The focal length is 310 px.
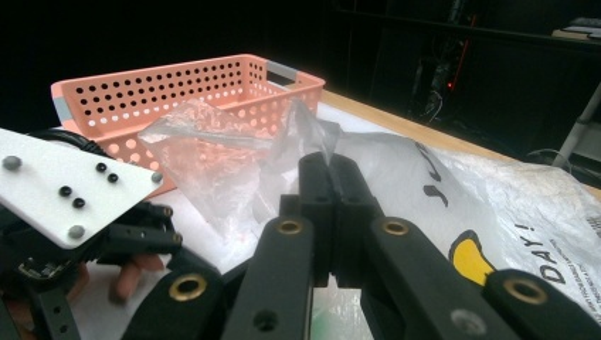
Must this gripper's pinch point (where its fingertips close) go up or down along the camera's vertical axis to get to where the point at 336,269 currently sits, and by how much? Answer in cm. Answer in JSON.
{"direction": "down", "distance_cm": 2.0}

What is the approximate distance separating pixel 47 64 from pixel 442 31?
3.947 feet

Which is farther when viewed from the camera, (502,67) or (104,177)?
(502,67)

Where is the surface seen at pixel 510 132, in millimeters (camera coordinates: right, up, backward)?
(1093, 194, -1585)

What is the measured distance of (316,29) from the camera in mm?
1462

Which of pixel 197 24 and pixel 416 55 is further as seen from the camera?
pixel 416 55

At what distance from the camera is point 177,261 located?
21.1cm

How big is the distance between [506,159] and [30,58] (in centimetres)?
113.5

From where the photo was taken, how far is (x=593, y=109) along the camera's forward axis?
4.040ft

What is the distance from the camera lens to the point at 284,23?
1.526 metres

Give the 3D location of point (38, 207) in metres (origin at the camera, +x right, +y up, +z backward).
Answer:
(-0.115, -0.017, -0.135)

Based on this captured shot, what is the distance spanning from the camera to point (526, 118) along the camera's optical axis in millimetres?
1502

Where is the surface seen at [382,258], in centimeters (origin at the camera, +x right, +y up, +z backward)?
(1.7, -1.9, -6.4)

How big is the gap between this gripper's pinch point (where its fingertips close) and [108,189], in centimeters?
12.0

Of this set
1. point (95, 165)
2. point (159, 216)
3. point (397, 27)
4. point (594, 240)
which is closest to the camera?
point (95, 165)

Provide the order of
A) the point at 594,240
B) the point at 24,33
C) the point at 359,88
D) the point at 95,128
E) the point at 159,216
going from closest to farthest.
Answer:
1. the point at 159,216
2. the point at 594,240
3. the point at 95,128
4. the point at 24,33
5. the point at 359,88

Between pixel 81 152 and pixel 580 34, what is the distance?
4.068 ft

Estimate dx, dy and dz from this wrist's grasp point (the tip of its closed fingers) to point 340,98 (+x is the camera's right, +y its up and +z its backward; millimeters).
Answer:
(78, 158, -540)

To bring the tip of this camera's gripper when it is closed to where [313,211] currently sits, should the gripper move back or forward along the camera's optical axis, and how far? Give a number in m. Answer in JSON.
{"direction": "back", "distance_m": 0.033}

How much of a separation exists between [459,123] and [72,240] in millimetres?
2066

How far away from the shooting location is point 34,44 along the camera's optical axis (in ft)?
2.702

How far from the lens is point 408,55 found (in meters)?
1.557

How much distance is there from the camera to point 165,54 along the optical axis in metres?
1.095

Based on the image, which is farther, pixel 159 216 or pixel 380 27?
pixel 380 27

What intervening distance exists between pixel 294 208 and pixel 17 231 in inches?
5.63

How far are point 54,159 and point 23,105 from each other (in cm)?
99.2

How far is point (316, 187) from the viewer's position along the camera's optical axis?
0.290 feet
